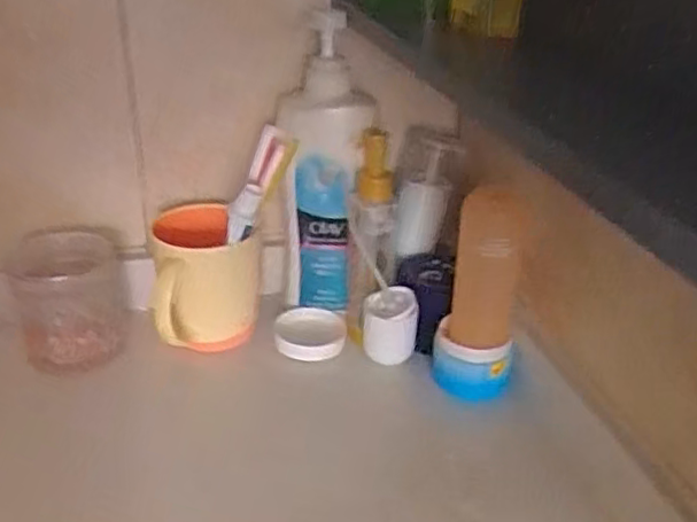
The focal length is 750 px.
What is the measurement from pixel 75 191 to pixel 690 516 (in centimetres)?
50.6

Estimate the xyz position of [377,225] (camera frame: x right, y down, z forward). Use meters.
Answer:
(0.023, -0.028, 0.587)

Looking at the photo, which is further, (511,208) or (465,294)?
(465,294)

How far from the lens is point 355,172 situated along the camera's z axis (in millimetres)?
587

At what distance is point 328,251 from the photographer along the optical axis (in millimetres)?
620

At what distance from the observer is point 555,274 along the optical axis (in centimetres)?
55.1

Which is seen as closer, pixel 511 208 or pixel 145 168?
pixel 511 208

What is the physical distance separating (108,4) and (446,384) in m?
0.39

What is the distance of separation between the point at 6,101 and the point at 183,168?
144mm

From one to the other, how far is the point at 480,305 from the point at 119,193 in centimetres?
31.9

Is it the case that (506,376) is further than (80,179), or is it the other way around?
(80,179)

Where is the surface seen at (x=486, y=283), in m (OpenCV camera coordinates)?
(0.105, 0.017, 0.564)

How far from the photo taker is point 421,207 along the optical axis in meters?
0.66

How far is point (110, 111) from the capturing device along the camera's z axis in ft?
2.00

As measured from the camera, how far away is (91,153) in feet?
2.01

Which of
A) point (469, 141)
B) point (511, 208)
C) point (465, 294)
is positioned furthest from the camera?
point (469, 141)

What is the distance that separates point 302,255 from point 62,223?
0.20m

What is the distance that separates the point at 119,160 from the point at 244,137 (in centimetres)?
10.6

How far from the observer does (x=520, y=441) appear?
1.714 feet

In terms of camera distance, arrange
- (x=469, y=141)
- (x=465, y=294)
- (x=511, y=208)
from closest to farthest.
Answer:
(x=511, y=208) → (x=465, y=294) → (x=469, y=141)

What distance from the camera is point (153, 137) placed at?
25.10 inches

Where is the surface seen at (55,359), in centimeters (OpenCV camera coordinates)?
(-22.6, 7.6, 57.7)

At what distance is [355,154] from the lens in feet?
1.89
